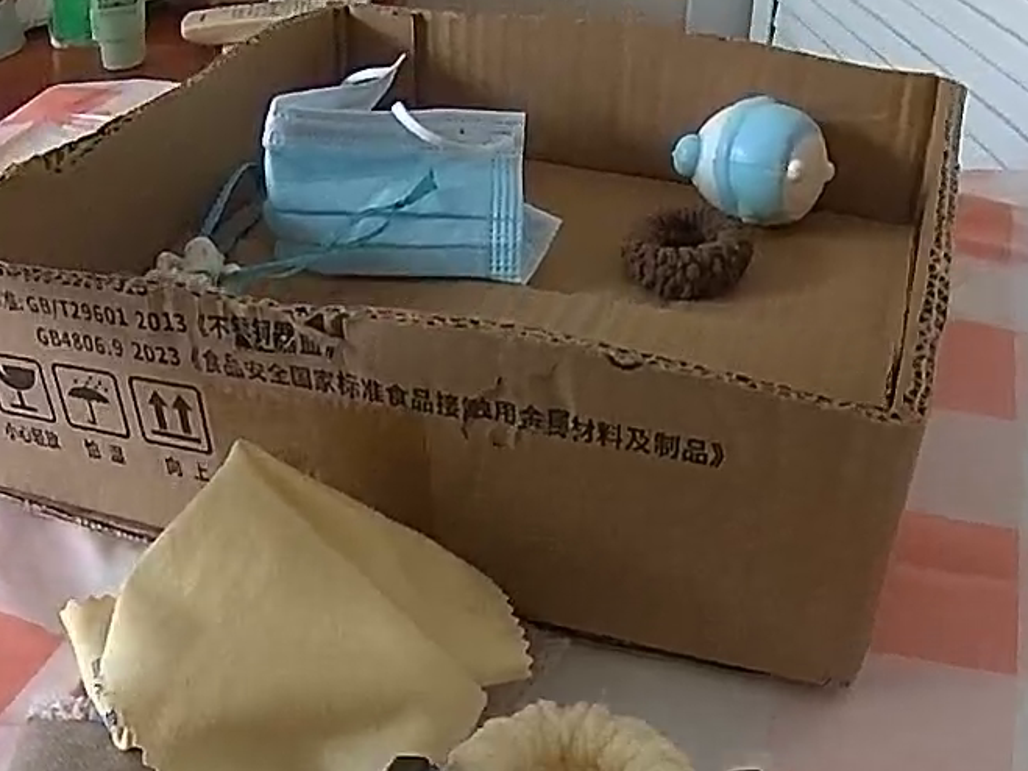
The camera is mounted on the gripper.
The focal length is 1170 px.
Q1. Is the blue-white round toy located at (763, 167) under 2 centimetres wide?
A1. No

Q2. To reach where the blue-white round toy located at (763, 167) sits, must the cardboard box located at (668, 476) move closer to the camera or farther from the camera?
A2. Farther

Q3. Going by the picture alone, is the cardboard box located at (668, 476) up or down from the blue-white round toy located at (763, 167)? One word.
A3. Down

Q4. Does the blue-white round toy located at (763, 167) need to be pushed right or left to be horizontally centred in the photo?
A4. Left

